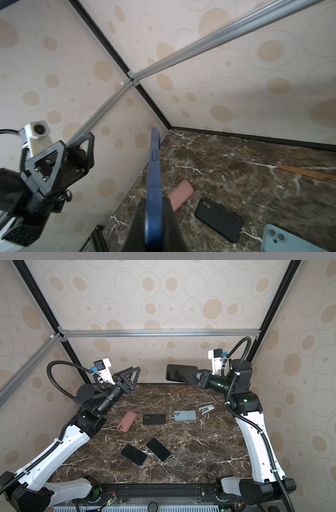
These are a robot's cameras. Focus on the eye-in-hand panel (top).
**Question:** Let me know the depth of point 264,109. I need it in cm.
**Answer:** Point 264,109 lies at roughly 54.1 cm from the camera.

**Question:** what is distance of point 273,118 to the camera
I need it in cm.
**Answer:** Relative to the camera, point 273,118 sits at a depth of 54.6 cm.

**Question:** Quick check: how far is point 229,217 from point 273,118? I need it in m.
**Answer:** The Euclidean distance from point 229,217 to point 273,118 measures 0.359 m.

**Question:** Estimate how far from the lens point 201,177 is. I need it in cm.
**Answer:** In camera coordinates, point 201,177 has a depth of 63.4 cm.

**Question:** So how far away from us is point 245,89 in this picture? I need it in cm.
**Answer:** The distance from the camera to point 245,89 is 52.1 cm.

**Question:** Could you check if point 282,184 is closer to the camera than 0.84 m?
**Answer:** yes

